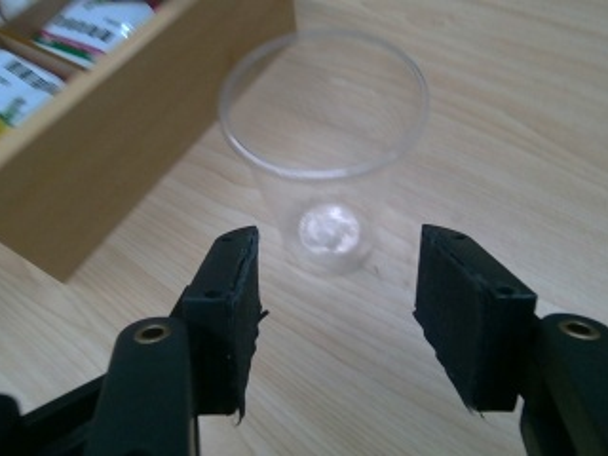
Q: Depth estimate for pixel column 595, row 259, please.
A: 20.0 centimeters
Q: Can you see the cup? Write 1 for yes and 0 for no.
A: 1
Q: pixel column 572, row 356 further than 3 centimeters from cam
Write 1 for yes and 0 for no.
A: 1
